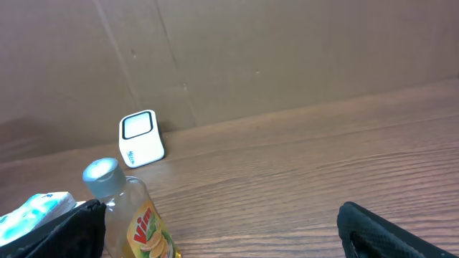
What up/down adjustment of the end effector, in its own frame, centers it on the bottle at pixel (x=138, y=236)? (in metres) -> 0.115 m down.
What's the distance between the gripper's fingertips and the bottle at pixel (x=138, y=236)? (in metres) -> Approx. 0.167 m.
